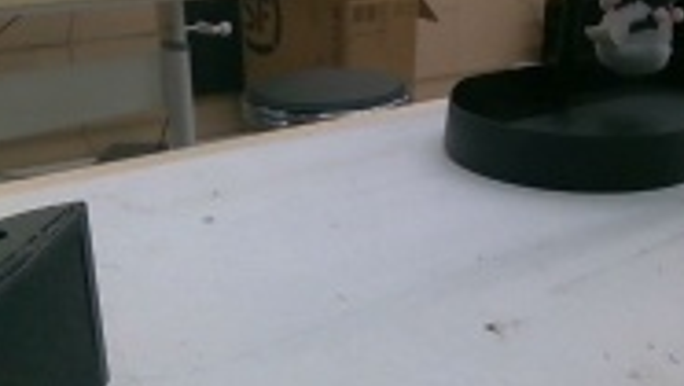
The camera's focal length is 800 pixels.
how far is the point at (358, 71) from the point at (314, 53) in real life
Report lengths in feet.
Around 2.8 feet
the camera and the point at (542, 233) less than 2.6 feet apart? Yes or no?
Yes
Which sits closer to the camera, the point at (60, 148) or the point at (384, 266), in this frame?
The point at (384, 266)
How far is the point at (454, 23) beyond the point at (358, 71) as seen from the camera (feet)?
Around 5.2 feet
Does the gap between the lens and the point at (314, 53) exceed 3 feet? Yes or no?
Yes
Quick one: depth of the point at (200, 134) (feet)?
Around 8.9 feet
